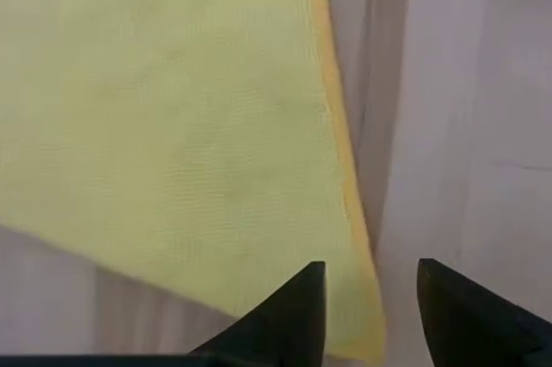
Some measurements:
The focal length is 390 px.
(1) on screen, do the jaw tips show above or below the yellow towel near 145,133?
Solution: below
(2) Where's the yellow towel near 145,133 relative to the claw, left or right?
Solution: left
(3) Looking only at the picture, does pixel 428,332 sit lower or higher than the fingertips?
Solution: lower
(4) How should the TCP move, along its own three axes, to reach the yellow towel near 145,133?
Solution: left by 0.076 meters, up by 0.034 meters, forward by 0.041 meters
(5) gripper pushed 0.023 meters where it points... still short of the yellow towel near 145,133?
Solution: yes
